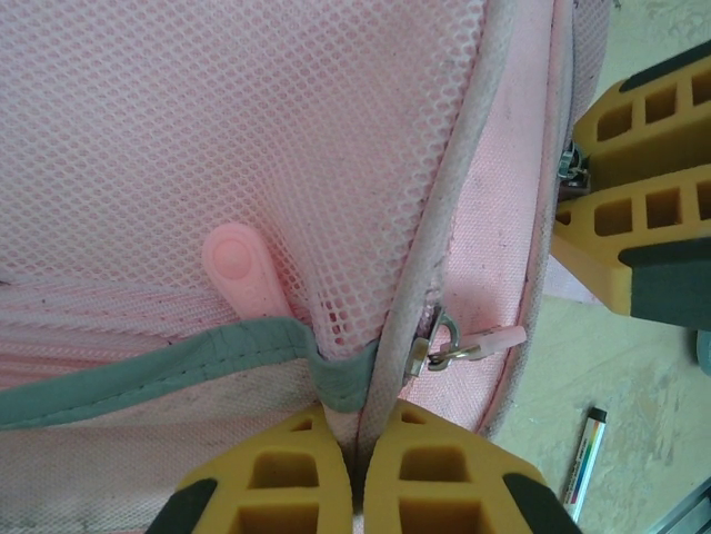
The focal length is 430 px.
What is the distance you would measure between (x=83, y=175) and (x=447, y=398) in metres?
0.10

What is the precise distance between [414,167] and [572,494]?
302mm

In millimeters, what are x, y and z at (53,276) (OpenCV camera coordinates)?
(-67, 3, 96)

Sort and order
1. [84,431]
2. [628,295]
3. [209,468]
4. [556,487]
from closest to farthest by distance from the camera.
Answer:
[209,468]
[84,431]
[628,295]
[556,487]

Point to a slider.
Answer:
[439, 346]

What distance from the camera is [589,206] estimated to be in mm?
123

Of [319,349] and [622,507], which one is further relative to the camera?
[622,507]

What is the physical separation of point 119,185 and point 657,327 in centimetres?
35.5

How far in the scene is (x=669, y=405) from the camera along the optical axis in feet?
1.07

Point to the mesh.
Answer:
(223,134)

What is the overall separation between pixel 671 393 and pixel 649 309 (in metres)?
0.27

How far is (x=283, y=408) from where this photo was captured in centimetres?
9.6

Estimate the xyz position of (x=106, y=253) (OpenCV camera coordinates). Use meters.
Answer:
(-0.056, -0.003, 0.098)

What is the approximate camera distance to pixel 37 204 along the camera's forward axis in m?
0.09

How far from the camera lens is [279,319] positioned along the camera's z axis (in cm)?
9.0

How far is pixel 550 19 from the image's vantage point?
0.359 feet

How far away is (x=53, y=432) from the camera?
93mm

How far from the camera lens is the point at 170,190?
0.10 metres

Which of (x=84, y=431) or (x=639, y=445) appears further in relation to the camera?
(x=639, y=445)
